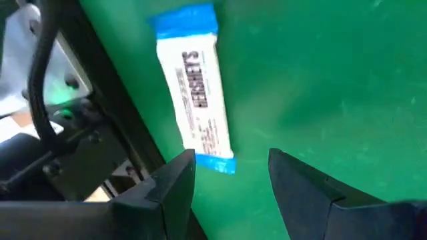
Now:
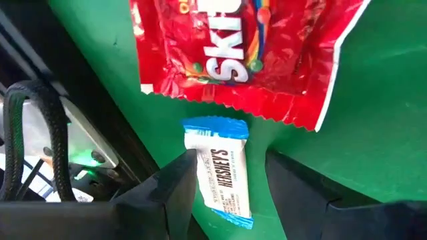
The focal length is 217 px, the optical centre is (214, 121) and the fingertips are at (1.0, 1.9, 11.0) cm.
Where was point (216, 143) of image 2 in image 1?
[186, 43]
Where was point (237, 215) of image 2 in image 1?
[218, 154]
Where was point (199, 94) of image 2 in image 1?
out of view
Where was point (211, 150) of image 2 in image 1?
[183, 54]
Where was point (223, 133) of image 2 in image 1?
[192, 28]
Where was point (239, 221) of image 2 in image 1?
[220, 164]
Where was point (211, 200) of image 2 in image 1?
[189, 136]
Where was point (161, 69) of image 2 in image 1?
out of view
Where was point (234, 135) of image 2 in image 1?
[204, 29]
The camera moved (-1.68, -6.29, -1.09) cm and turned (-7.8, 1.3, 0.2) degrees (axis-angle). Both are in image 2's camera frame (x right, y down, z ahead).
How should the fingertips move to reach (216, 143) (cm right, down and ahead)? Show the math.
In image 1: (186, 43)
Lens distortion: small
Corrected for the turn = (186, 43) rotated by (7.8, -1.3, -0.2) degrees = (179, 7)
Parallax in y = 7 - 143 = -136 px
Pixels from centre = 7 - 121 = -114 px
Depth = (focal length * move down - pixels from centre * move ahead) / parallax = (217 * (-6.29) - (-114) * (-1.09)) / (-136) = (-1364.93 - 124.26) / (-136) = -1489.19 / (-136) = 10.9 cm
Right of the camera = (x - centre x) * depth / focal length = (216 - 214) * 10.9 / 217 = 0.1 cm
Down from the camera = (y - centre y) * depth / focal length = (143 - 121) * 10.9 / 217 = 1.1 cm
Offset = (right, down, depth) - fingertips = (0.1, 1.1, 10.9) - (1.0, 1.9, 11.0) = (-0.9, -0.8, -0.1) cm
Would closing now pinch that exact spot? yes
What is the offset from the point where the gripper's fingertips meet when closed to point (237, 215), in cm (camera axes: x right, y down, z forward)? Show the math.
In image 1: (218, 154)
Lens distortion: small
Corrected for the turn = (218, 154) rotated by (7.8, -1.3, -0.2) degrees = (213, 124)
Parallax in y = 124 - 215 = -91 px
Pixels from centre = 124 - 121 = 3 px
Depth = (focal length * move down - pixels from centre * move ahead) / parallax = (217 * (-6.29) - 3 * (-1.09)) / (-91) = (-1364.93 - (-3.27)) / (-91) = -1361.66 / (-91) = 15.0 cm
Right of the camera = (x - centre x) * depth / focal length = (237 - 214) * 15.0 / 217 = 1.6 cm
Down from the camera = (y - centre y) * depth / focal length = (215 - 121) * 15.0 / 217 = 6.5 cm
Offset = (right, down, depth) - fingertips = (1.6, 6.5, 15.0) - (1.0, 1.9, 11.0) = (0.6, 4.6, 4.0) cm
Would closing now pinch that exact spot? no
